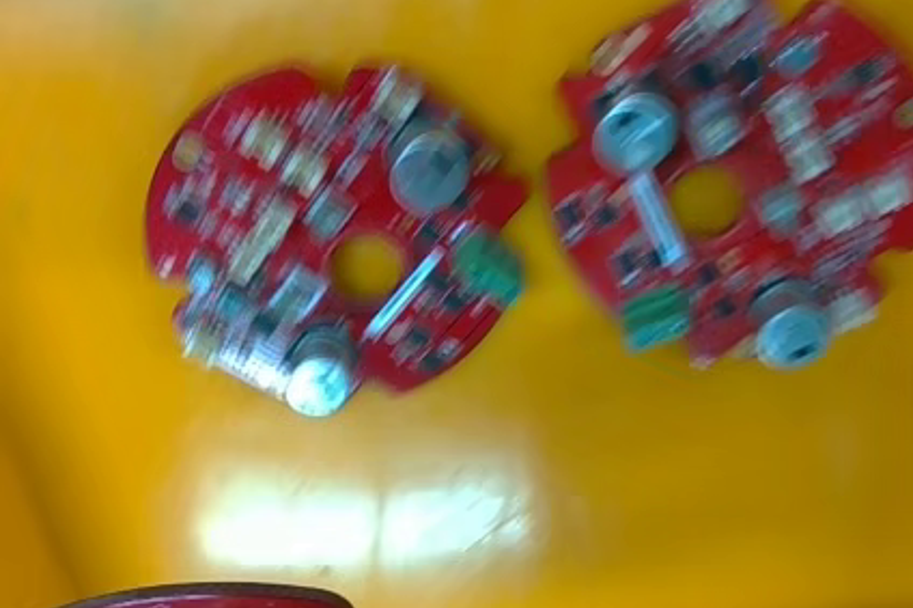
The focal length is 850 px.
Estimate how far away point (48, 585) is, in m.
0.264
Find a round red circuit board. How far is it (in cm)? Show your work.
Position in the image: (257, 201)
Edges: (200, 110), (453, 363)
Apparent span = sqrt((453 - 200)^2 + (363 - 110)^2) = 358 px
Real span: about 9.0 cm
Depth = focal length * real span / apparent span = 850 * 9.0 / 358 = 21.4 cm
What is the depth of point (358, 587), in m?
0.272
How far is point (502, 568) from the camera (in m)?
0.268
